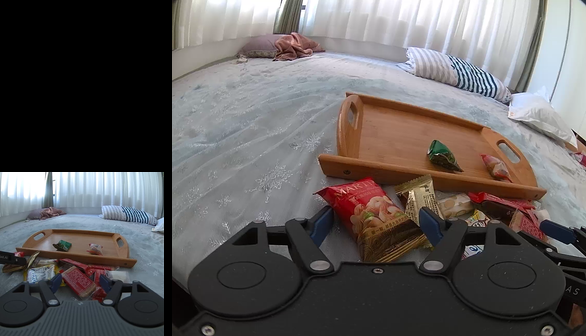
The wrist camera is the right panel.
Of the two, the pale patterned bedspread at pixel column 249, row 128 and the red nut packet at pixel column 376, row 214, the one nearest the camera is the red nut packet.
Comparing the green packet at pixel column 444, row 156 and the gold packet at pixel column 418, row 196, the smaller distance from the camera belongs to the gold packet.
